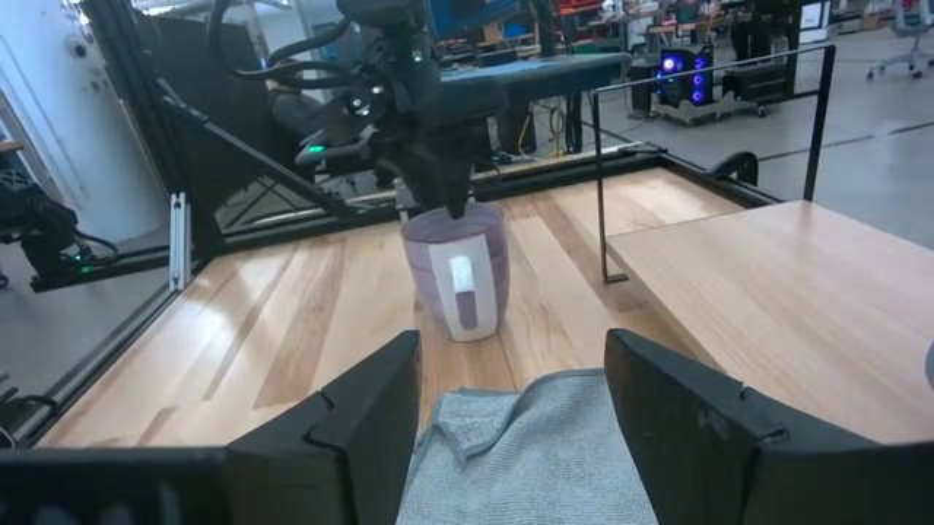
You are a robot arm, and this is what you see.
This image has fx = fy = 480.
Measured from the camera, the grey cloth near (523, 460) is 26.9 centimeters away.
The grey cloth near (523, 460) lies to the gripper's right.
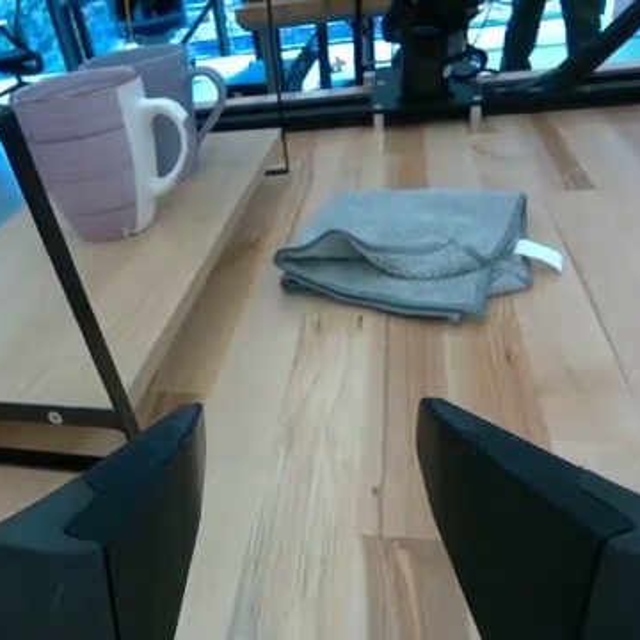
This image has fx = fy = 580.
Measured from the camera, the grey cloth near (400, 251) is 38.9 centimeters away.
The lavender mug near (89, 112) lies to the gripper's left.
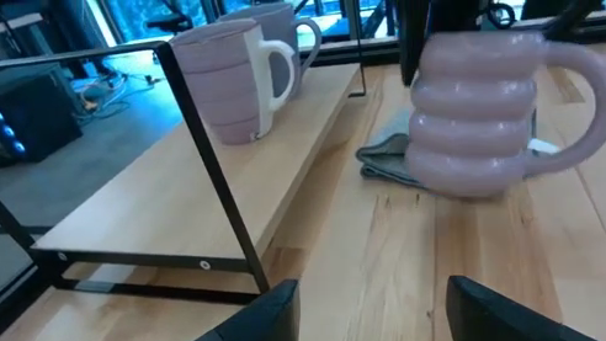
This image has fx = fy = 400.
Measured from the camera, the pale lavender mug near (471, 158) is 26.6 centimeters away.
The pale lavender mug near (471, 158) lies to the gripper's right.
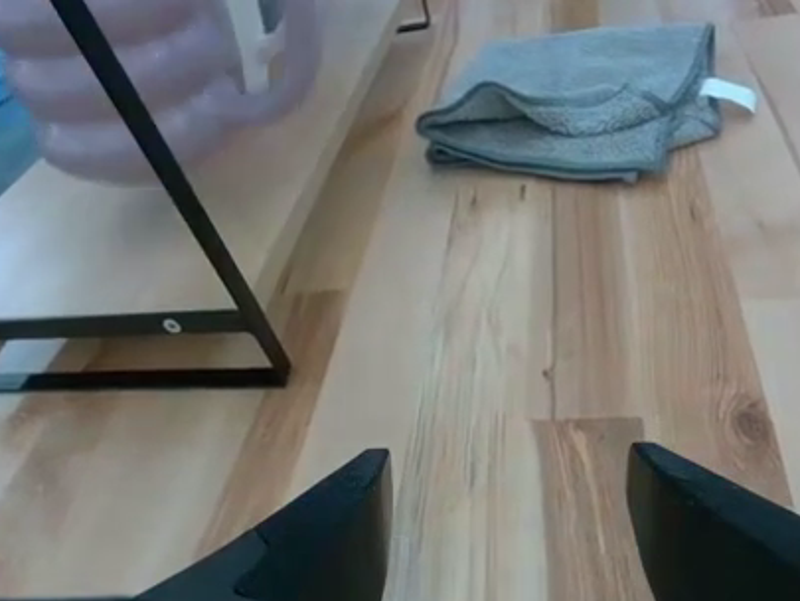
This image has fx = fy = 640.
Measured from the camera, the grey cloth near (573, 105) is 36.3 centimeters away.
The grey cloth near (573, 105) lies to the gripper's right.
